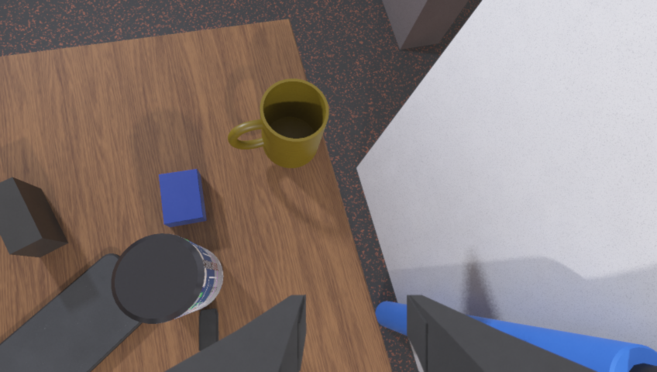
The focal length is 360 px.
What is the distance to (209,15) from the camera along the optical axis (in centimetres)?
152.3

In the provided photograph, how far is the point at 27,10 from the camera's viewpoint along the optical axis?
4.610ft

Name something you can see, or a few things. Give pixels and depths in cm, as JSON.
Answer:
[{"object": "phone", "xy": [71, 327], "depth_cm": 34.7}, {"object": "plug", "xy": [208, 328], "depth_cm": 36.0}, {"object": "block", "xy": [28, 220], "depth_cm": 33.2}, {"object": "can", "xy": [165, 278], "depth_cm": 26.7}, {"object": "mug", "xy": [290, 119], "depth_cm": 44.2}]

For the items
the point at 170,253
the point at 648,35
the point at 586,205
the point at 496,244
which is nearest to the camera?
the point at 170,253

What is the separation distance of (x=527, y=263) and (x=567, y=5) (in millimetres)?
403

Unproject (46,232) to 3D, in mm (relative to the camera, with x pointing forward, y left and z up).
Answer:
(344, 270, -44)

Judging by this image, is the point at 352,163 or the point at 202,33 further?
the point at 352,163

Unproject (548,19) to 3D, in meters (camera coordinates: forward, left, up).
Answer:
(0.478, -0.294, 0.221)

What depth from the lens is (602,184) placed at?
1.505 feet

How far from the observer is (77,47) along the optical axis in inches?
16.86

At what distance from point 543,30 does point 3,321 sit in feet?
2.336

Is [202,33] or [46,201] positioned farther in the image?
[202,33]

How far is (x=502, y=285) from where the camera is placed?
2.315 ft

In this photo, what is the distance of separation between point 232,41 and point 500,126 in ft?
1.476

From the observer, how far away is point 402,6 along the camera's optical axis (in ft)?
4.973

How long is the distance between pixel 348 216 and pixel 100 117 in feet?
3.464

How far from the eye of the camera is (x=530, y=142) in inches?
21.90

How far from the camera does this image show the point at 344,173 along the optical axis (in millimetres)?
1435
